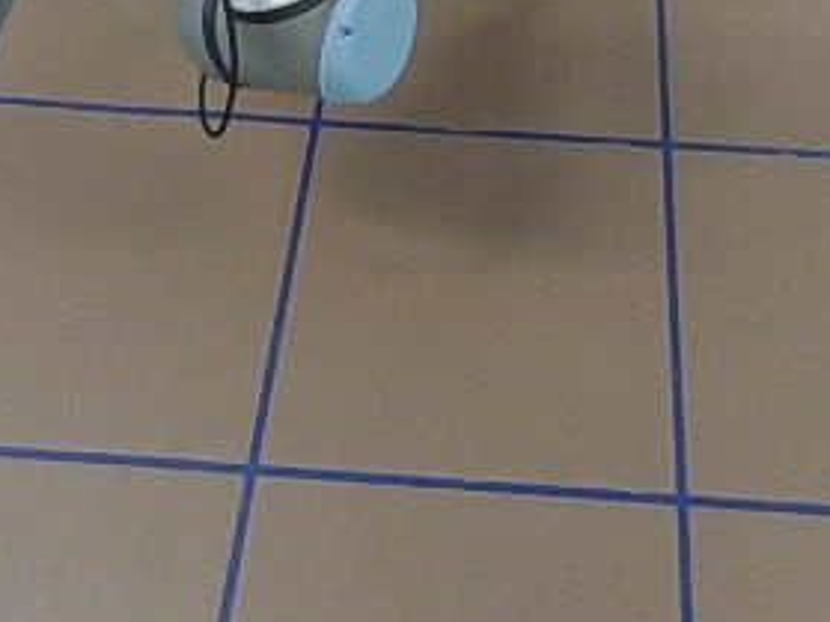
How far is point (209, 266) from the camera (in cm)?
114.9
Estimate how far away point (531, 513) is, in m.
1.002
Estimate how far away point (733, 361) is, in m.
1.089
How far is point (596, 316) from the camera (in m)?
1.118
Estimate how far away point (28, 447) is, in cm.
103.5
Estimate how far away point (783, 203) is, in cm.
119.8
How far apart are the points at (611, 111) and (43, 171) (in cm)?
64.3
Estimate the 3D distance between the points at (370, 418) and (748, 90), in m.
0.588
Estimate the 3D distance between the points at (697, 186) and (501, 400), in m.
0.336
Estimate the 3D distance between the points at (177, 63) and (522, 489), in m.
0.646
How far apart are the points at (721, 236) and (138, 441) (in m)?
0.626
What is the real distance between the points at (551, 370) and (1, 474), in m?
0.528
